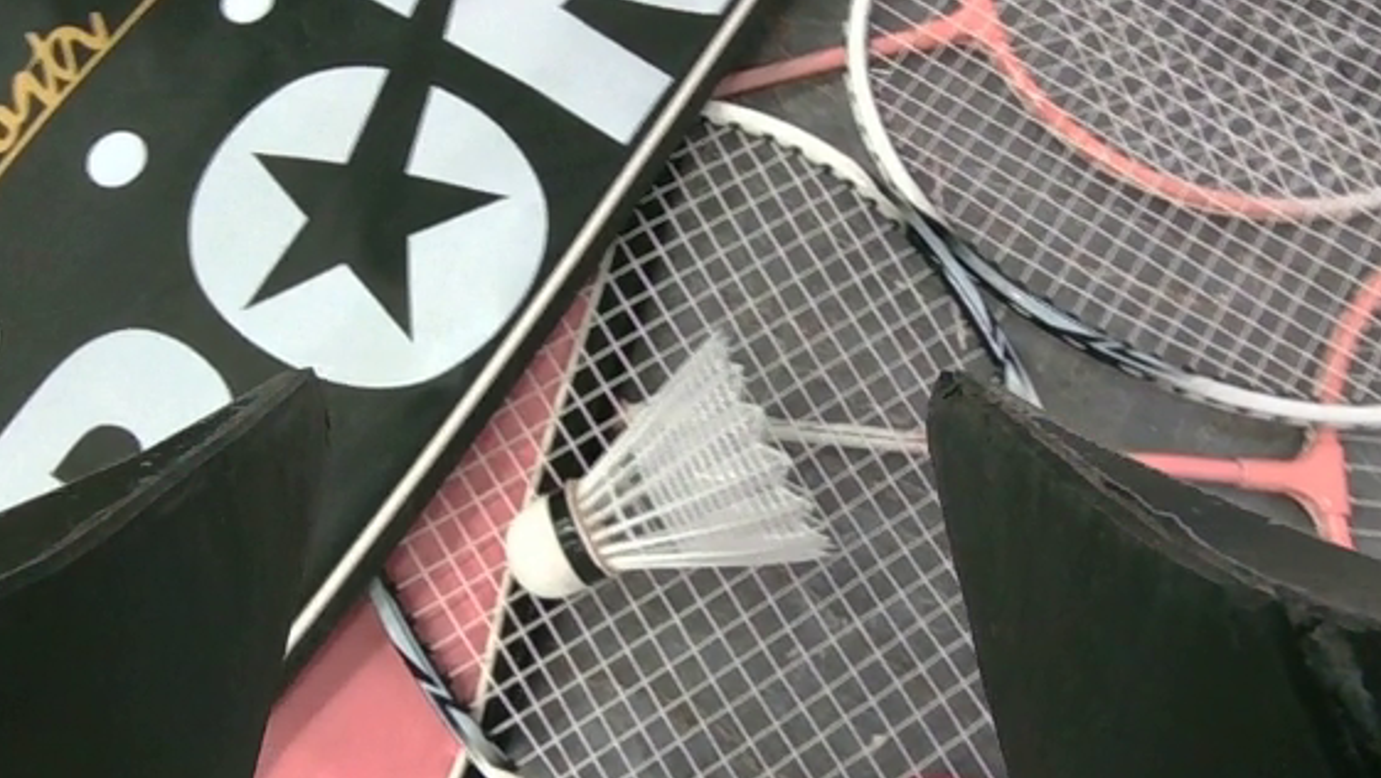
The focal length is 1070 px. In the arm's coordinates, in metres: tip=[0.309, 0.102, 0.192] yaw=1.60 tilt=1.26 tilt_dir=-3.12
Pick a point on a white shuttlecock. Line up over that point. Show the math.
White shuttlecock: at (690, 503)
Where the gripper would land: (633, 519)
Offset right in the picture ≈ 0.014 m
Offset up in the picture ≈ 0.004 m
Picture right, in the arm's axes = (cos(yaw), sin(yaw)) = (cos(1.60), sin(1.60)) = (-0.029, 1.000)
Picture up, in the arm's axes = (-sin(yaw), cos(yaw)) = (-1.000, -0.029)
Move = offset right * picture right + offset up * picture up = 0.014 * (-0.029, 1.000) + 0.004 * (-1.000, -0.029) = (-0.004, 0.014) m
Goal = tip + move = (0.309, 0.102) + (-0.004, 0.014) = (0.305, 0.116) m
Length of the move = sqrt((-0.004)^2 + 0.014^2) = 0.015 m
Lined up before the move (within 0.02 m)? 0.015 < 0.02, so yes
